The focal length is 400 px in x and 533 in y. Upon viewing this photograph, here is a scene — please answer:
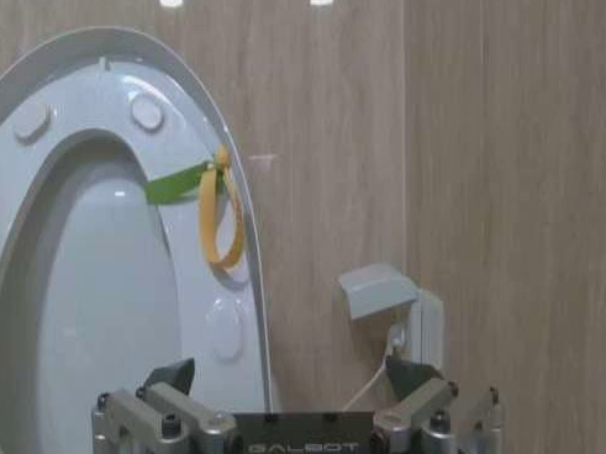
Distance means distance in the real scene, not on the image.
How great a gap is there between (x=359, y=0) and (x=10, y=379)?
677 mm

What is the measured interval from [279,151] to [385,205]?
199 mm

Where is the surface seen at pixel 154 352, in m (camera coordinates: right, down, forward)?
(-0.174, 0.110, 0.446)

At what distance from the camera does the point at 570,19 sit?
399mm

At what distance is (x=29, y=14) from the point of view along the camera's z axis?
667 mm

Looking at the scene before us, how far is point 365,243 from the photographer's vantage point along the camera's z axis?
69.8 cm

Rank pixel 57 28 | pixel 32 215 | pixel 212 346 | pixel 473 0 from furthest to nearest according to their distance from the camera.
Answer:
pixel 57 28
pixel 473 0
pixel 32 215
pixel 212 346

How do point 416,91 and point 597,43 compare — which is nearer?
point 597,43

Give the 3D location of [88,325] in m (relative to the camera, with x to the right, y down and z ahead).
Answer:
(-0.251, 0.086, 0.440)

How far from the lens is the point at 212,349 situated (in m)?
0.349

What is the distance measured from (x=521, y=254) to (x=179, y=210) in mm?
382

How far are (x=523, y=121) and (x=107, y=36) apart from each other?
498mm

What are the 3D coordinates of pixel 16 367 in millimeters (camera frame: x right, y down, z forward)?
(-320, 117, 412)

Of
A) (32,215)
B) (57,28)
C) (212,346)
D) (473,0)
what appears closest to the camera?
(212,346)

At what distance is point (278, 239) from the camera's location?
0.685 m

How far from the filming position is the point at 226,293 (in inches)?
14.23

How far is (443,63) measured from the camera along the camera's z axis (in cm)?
64.6

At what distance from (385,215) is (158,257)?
402 mm

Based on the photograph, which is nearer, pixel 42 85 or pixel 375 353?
pixel 42 85

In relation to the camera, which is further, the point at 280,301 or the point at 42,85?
the point at 280,301

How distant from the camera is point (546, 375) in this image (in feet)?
1.385

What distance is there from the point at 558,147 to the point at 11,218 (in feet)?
1.860

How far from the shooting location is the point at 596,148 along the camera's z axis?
0.367m
